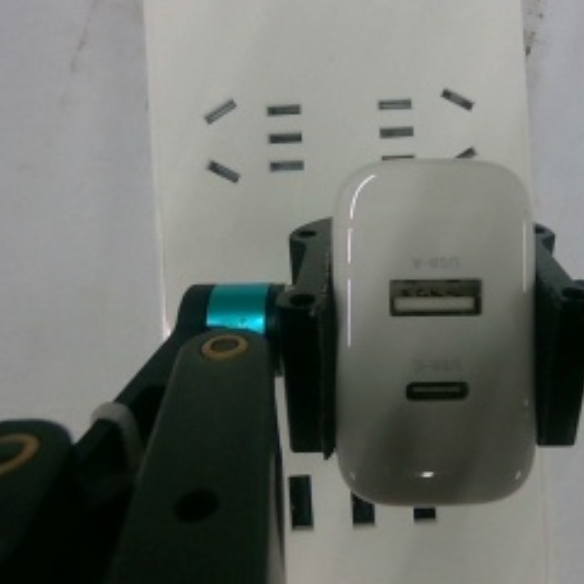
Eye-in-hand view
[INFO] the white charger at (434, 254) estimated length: 2.3 inches
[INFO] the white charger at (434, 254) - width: 1.3 inches
